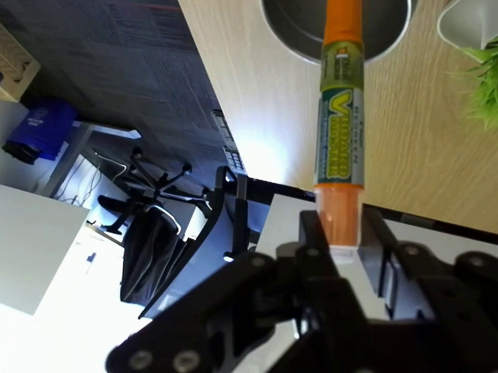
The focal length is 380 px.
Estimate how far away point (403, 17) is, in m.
0.215
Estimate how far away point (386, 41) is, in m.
0.232
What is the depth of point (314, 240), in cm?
13.7
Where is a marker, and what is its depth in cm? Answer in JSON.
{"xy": [339, 156], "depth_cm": 16.3}
